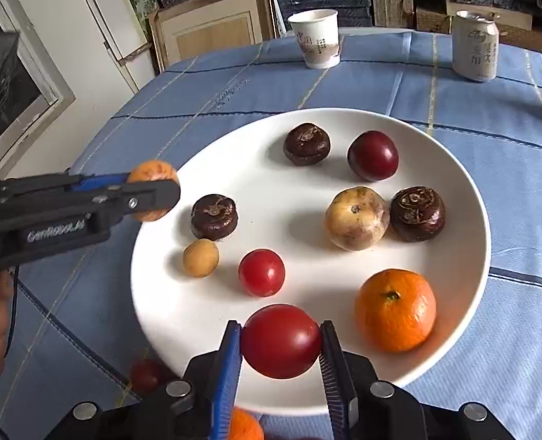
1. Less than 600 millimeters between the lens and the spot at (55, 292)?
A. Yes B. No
A
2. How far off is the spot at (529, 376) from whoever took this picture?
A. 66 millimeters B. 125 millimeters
B
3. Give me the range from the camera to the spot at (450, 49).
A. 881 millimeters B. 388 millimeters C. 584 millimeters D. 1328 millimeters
B
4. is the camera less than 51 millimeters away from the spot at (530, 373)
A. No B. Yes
A
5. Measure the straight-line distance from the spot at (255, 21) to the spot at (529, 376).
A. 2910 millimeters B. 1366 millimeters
B
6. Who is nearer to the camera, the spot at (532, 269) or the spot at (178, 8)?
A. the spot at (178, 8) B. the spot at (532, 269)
B
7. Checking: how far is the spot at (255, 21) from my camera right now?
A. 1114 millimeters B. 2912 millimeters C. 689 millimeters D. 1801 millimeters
A
